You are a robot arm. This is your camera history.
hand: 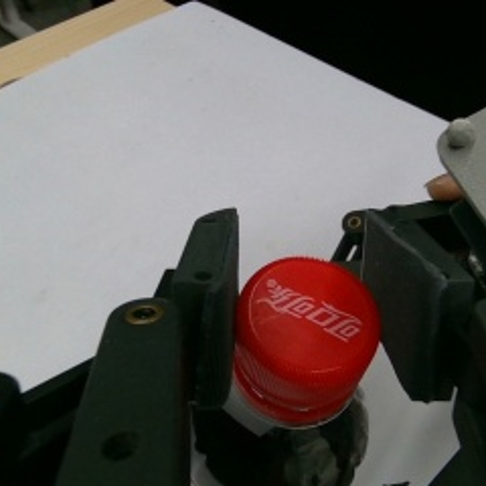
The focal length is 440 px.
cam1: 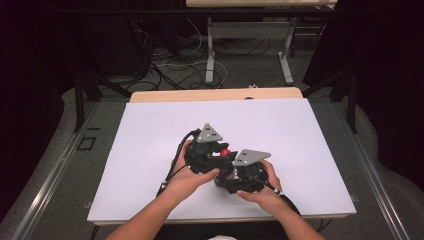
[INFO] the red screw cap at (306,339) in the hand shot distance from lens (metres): 0.099
